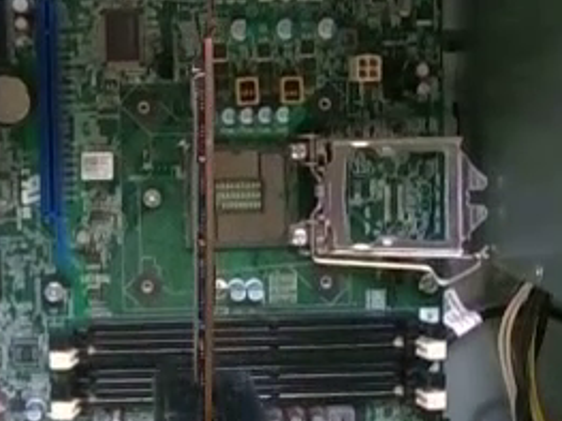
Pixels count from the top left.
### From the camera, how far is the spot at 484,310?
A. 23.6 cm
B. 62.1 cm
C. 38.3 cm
C

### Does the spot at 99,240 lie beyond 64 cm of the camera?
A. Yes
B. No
B

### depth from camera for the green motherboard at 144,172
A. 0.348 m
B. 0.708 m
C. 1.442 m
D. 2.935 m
A

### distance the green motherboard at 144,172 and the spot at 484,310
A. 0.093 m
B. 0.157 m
B

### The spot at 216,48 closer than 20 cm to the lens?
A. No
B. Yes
A

